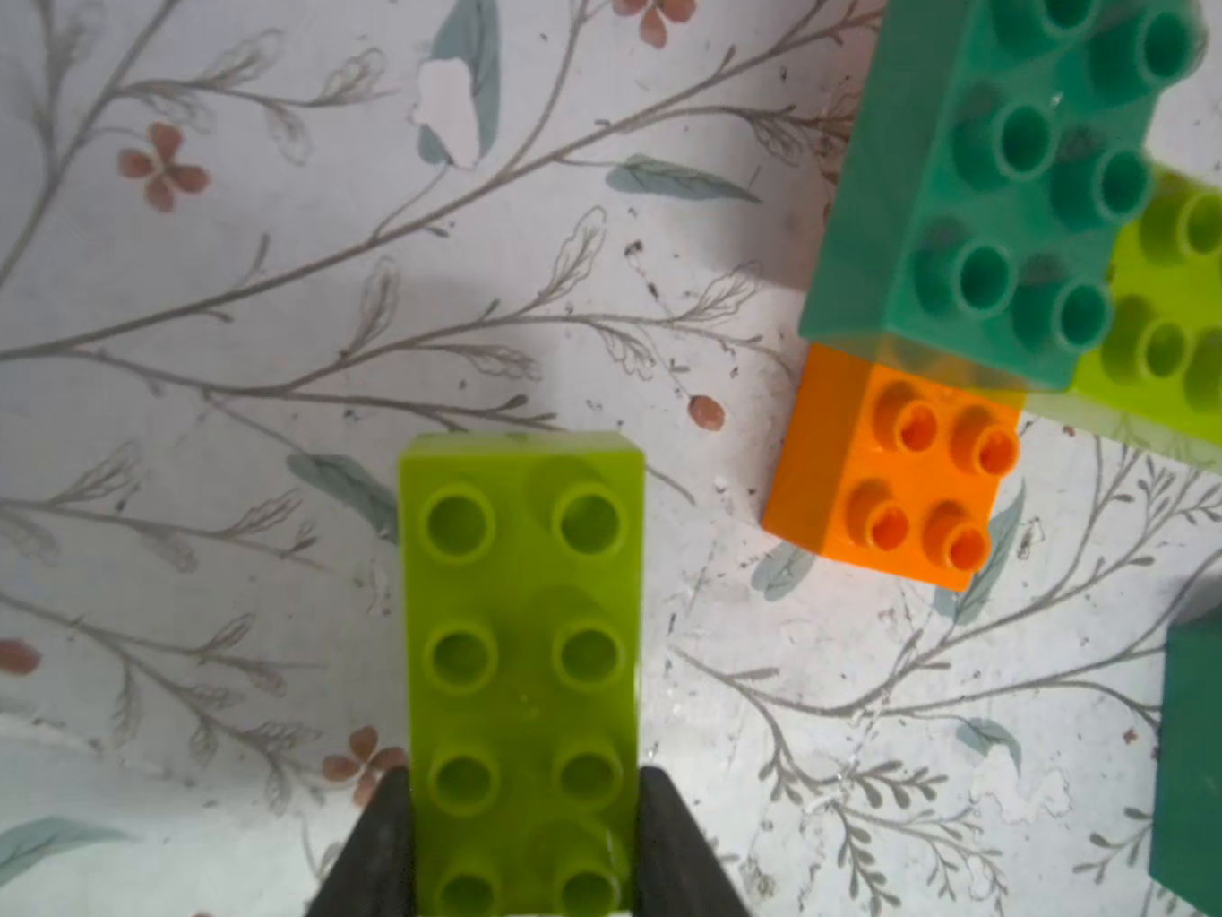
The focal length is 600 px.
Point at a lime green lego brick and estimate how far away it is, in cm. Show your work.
Position in the image: (518, 509)
Opposite edges: (408, 679), (636, 679)
Size in pixels = 636 − 408 = 228 px
Actual size ≈ 3.0 cm
Depth = focal length × actual size ÷ size in pixels = 600 × 3.0 ÷ 228 = 7.9 cm
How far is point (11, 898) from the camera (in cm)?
10.5
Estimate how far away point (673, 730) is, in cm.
12.2
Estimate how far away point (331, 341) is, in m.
0.10
